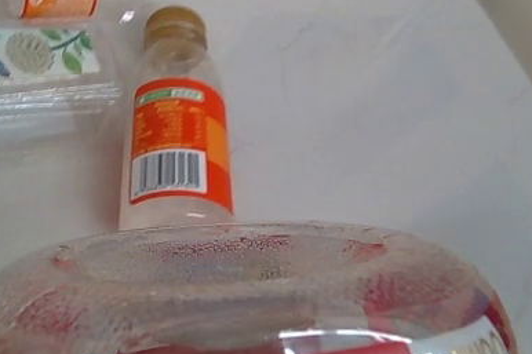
What's the minimum gripper opening that fits around the red label at x=178, y=132? Report lengths in mm.
48
Tell me the distance from the viewpoint to the red label at x=178, y=132. Report lengths in mm.
272
